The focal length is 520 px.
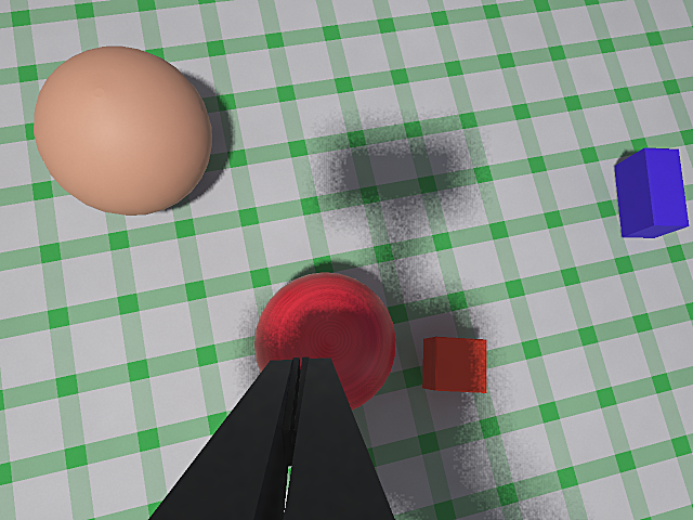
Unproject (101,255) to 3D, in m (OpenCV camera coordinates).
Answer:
(-0.111, -0.002, 0.235)

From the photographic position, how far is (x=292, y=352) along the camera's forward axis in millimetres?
184

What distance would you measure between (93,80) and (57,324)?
0.357ft

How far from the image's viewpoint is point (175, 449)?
0.223m

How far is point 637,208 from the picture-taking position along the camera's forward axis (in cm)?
25.2

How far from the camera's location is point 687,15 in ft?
0.969

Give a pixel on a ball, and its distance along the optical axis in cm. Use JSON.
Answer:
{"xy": [330, 330], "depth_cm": 18.3}

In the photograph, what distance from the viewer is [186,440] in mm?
224

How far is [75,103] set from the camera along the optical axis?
18.0 centimetres

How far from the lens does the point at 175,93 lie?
7.67 inches

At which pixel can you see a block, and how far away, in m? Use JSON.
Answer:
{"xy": [455, 364], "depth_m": 0.220}

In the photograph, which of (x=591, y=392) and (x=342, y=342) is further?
(x=591, y=392)

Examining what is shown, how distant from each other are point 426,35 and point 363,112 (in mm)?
57

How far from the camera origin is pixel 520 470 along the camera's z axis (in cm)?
23.7

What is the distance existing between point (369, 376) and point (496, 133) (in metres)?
0.150

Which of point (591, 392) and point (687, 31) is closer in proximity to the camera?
point (591, 392)

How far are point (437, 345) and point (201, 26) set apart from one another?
0.195m

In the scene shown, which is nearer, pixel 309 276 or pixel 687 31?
pixel 309 276

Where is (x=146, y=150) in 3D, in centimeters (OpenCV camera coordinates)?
(-7.2, -4.0, 18.7)
